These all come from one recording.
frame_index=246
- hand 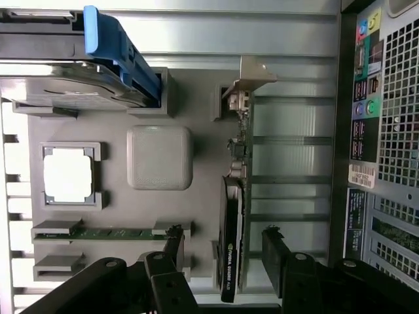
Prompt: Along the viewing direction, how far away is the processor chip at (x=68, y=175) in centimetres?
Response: about 23.4 cm

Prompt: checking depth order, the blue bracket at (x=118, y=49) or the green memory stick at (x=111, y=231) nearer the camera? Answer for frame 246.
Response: the blue bracket

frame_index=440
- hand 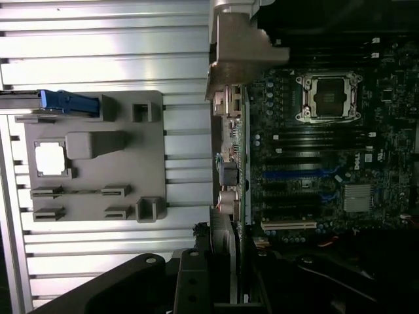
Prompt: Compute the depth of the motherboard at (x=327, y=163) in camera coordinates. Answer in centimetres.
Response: about 40.3 cm

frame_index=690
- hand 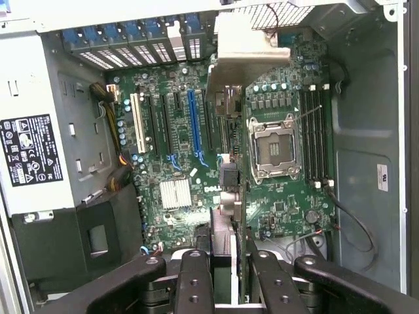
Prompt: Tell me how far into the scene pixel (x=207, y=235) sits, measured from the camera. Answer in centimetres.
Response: about 13.4 cm

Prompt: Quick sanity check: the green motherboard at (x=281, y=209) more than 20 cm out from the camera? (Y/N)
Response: Y

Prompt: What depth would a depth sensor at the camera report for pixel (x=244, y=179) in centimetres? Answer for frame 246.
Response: about 18.1 cm

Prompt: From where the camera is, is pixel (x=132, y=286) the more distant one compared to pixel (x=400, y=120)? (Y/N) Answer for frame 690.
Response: N

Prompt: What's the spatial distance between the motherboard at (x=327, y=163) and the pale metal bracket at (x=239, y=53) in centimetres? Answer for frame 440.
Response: about 36.4 cm

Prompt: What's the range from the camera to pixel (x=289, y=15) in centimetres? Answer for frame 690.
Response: about 29.7 cm

